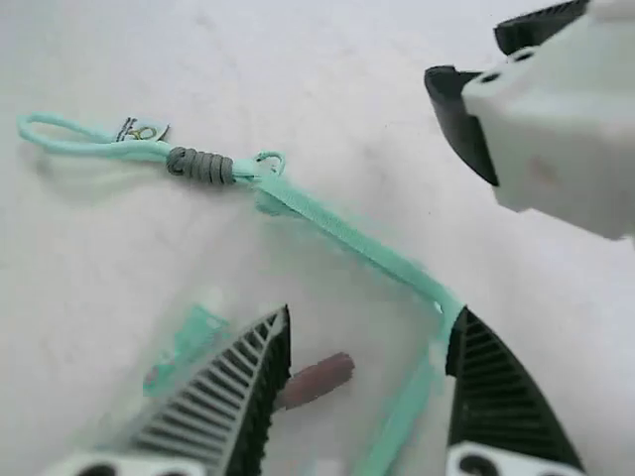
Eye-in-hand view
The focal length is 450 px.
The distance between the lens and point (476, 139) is five inches.
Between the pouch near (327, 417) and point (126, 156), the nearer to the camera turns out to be the pouch near (327, 417).
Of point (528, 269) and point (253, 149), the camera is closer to point (528, 269).
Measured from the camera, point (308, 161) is ten inches away.
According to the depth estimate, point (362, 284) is nine inches from the camera.
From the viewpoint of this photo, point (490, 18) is eleven inches away.
